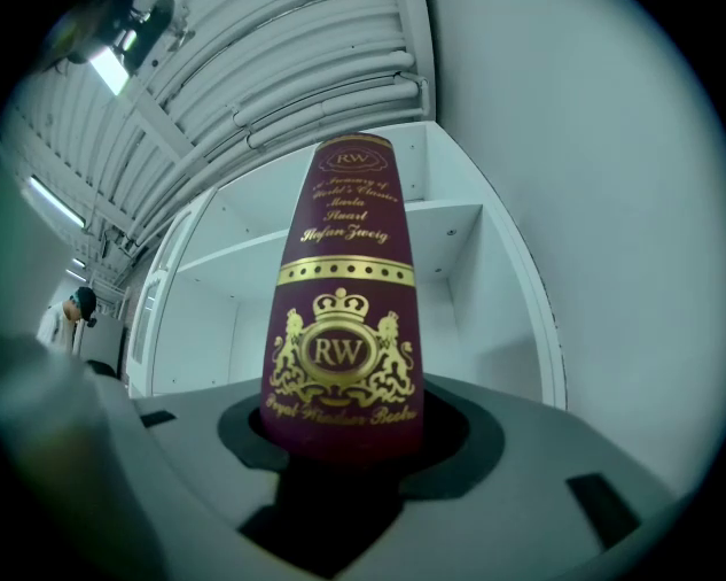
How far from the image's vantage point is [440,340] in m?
0.361

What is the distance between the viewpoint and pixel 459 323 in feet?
1.152

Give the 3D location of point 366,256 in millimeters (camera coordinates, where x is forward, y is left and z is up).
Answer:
(63, -1, 12)

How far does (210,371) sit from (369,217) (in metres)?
0.612

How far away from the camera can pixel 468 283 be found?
28.7 cm

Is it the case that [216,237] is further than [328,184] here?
Yes

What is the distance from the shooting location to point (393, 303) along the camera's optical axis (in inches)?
2.48

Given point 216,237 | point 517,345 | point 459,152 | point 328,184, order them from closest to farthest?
point 328,184 < point 517,345 < point 459,152 < point 216,237

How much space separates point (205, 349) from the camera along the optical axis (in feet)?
1.268

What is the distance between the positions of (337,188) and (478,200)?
0.738 ft

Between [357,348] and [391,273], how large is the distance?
0.030 m

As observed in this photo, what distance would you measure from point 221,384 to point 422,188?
0.875 meters

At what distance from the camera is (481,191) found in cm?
20.1

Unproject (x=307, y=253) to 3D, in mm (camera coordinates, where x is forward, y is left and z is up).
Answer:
(63, 21, 14)

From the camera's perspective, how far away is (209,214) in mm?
426

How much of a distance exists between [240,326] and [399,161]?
69.8cm

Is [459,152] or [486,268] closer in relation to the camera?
[486,268]

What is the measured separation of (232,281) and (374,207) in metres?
0.464

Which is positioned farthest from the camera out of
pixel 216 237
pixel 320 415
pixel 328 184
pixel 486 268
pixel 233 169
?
pixel 233 169

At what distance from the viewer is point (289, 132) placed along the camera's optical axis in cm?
76.3

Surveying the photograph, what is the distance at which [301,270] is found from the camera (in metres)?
0.061

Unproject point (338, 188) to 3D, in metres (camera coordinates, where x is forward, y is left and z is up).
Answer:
(0.071, 0.011, 0.046)

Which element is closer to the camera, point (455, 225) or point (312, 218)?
point (312, 218)
